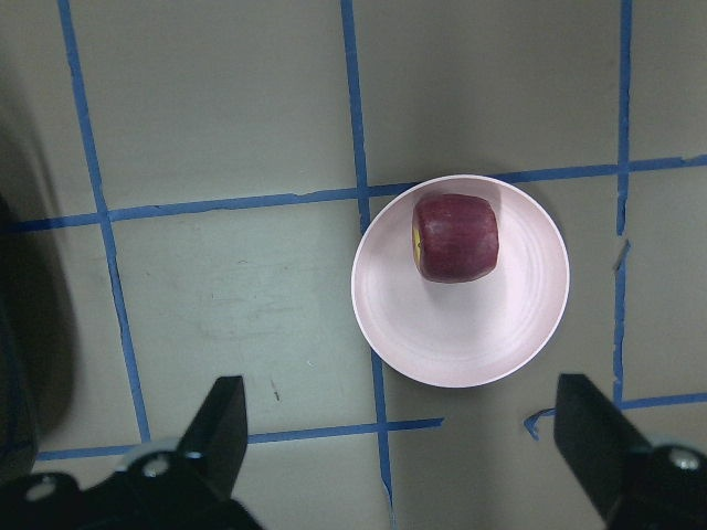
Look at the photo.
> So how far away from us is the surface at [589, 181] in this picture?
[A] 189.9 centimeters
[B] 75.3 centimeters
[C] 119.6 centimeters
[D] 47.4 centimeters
D
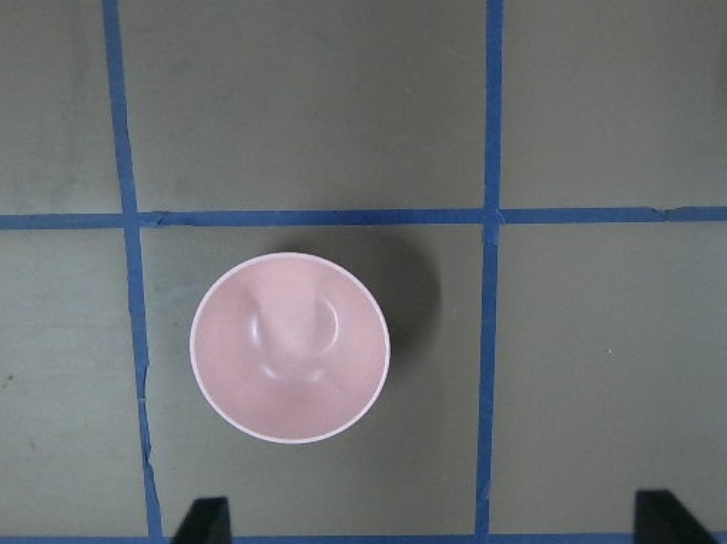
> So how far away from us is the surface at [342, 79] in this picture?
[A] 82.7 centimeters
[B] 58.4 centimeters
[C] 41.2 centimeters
C
